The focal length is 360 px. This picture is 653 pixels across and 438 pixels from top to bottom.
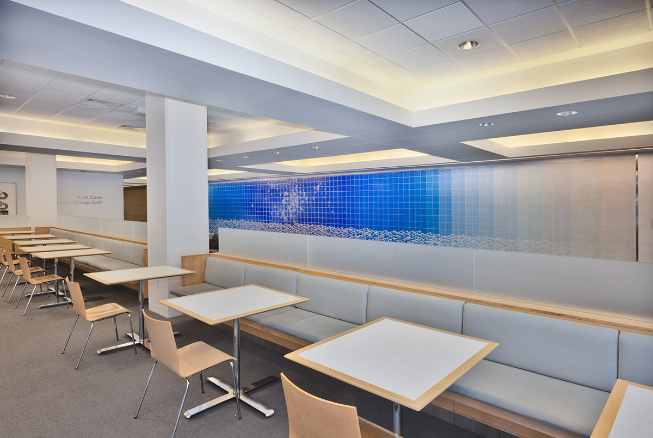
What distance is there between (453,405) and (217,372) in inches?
72.9

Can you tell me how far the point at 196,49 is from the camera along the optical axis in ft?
7.73

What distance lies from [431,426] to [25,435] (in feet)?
8.17

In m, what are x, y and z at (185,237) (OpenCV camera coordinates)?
(-1.82, 0.24, 4.62)

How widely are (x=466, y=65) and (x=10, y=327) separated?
578cm

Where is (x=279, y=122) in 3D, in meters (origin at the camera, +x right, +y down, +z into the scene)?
(-0.79, -1.63, 6.11)

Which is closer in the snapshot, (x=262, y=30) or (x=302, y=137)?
(x=262, y=30)

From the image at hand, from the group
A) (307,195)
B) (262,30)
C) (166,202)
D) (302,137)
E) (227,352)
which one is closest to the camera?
(262,30)

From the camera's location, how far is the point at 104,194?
10.8 meters

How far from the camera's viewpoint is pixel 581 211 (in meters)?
5.61

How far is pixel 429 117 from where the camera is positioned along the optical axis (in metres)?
4.11

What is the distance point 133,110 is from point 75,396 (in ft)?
14.8

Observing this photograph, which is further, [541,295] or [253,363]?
[253,363]

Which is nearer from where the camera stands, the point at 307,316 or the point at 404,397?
the point at 404,397

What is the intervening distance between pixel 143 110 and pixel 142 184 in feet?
28.5

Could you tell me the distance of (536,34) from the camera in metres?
2.99

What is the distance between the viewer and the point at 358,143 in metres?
5.60

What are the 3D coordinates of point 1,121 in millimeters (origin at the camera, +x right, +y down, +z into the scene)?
(-5658, -1690, 6242)

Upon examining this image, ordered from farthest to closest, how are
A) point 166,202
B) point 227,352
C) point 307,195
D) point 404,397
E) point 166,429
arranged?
1. point 307,195
2. point 166,202
3. point 227,352
4. point 166,429
5. point 404,397

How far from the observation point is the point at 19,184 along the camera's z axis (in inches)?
386

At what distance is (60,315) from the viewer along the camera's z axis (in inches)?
179

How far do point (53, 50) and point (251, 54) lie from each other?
1255 millimetres

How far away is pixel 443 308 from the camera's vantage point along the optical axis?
2604 millimetres
